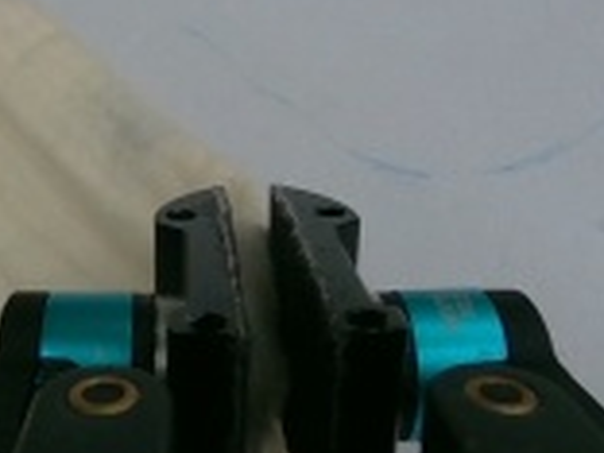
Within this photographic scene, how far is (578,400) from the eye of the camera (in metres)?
0.077

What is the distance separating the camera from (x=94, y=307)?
0.272ft

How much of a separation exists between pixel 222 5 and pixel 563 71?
64 mm

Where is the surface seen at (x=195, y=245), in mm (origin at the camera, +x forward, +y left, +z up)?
(89, 11, -2)

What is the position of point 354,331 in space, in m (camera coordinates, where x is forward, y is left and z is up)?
(0.077, -0.004, -0.009)

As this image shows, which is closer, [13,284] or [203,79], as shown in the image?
[13,284]

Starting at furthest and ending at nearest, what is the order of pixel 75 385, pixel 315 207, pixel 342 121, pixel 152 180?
1. pixel 342 121
2. pixel 152 180
3. pixel 315 207
4. pixel 75 385

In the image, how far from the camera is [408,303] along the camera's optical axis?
0.280 feet

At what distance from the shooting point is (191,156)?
0.437 ft

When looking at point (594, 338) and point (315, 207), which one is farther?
point (594, 338)

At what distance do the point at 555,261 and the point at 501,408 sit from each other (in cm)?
7.8

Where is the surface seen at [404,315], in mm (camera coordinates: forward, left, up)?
(84, -9, -9)

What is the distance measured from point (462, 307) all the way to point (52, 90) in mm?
84

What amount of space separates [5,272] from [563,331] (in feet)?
0.281

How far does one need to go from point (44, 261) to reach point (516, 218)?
78 millimetres

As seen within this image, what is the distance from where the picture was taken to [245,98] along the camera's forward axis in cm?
15.1

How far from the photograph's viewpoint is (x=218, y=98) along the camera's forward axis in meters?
0.151

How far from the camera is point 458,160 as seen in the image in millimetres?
151

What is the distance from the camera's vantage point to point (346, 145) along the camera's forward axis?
0.492 ft

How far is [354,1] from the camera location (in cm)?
16.5

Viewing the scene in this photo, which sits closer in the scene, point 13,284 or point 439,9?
point 13,284

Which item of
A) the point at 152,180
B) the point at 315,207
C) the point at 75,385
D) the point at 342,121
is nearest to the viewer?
the point at 75,385
